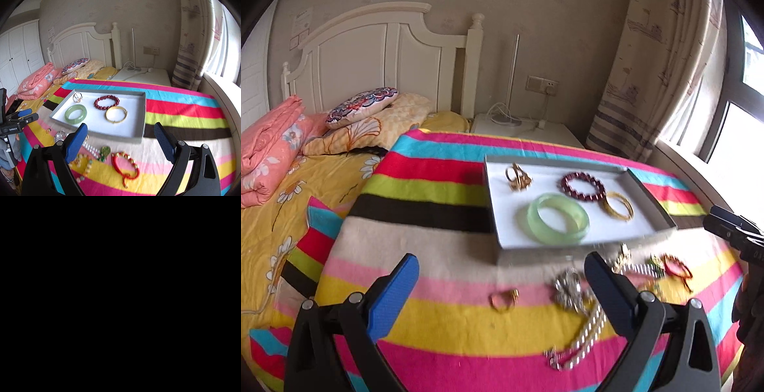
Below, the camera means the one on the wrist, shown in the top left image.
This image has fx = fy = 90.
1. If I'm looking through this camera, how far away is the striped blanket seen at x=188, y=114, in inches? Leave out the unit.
9.3
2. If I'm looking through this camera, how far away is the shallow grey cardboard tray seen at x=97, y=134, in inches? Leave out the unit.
8.0
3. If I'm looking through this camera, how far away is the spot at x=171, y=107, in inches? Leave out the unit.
10.7
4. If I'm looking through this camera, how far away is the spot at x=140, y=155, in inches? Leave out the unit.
6.6
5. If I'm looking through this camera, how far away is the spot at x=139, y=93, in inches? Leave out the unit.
12.0
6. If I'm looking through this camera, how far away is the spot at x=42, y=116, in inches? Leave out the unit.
11.0
